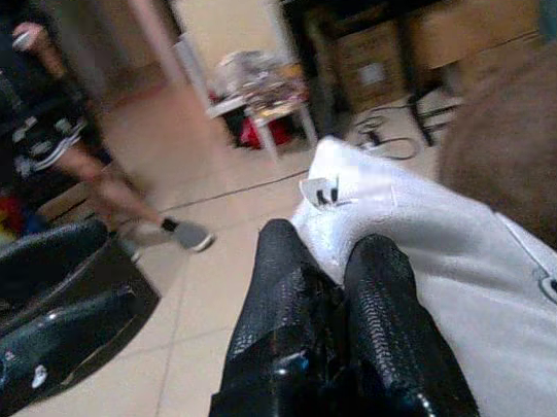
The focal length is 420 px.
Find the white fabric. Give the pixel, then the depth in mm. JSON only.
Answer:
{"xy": [498, 308], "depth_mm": 105}

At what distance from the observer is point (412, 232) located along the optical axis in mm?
105

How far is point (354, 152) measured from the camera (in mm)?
147

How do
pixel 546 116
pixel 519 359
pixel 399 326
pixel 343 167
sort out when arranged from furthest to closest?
pixel 546 116
pixel 343 167
pixel 519 359
pixel 399 326

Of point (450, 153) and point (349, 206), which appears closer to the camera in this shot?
point (349, 206)

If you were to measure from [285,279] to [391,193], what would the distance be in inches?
2.02

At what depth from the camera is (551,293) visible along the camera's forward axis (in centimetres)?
10.7

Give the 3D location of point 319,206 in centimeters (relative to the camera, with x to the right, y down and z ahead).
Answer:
(1.0, 0.0, 10.5)

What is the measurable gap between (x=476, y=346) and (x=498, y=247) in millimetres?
30

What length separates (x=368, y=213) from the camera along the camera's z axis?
0.336ft

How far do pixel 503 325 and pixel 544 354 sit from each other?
0.034 feet

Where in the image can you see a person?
[66,163]

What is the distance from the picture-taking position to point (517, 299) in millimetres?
106

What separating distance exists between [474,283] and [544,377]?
0.086 ft

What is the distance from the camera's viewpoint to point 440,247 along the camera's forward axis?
0.360 ft

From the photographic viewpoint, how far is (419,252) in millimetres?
109

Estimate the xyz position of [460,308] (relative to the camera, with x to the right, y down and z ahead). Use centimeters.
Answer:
(4.6, 2.5, 10.3)

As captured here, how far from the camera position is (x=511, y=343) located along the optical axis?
98 millimetres

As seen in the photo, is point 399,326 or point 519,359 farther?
point 519,359
